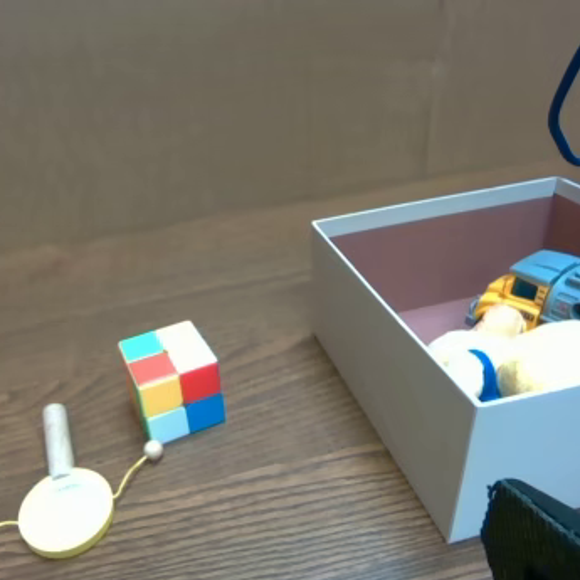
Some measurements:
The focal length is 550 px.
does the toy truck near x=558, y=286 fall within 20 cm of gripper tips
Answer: No
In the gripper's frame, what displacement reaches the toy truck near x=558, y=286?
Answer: Right by 20.1 cm; down by 6.0 cm; forward by 22.4 cm.
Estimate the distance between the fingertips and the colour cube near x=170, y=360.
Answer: 23.1 cm.
